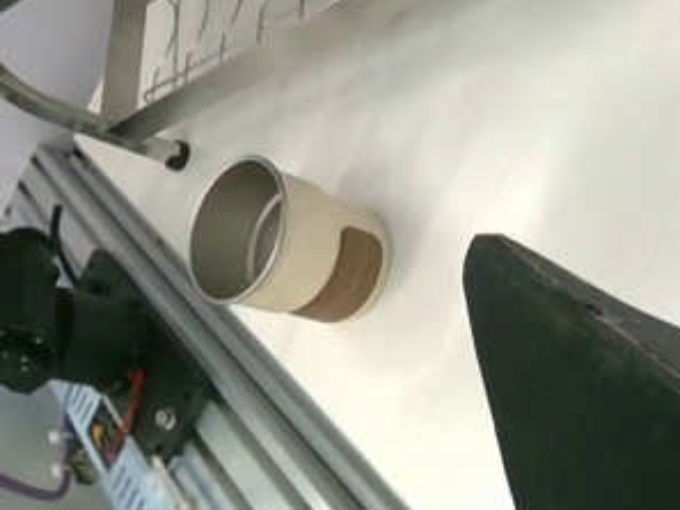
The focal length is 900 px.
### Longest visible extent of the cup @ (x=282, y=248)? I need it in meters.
0.106 m

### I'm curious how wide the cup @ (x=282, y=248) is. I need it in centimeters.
6.7 cm

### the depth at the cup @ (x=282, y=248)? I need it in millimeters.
425 mm

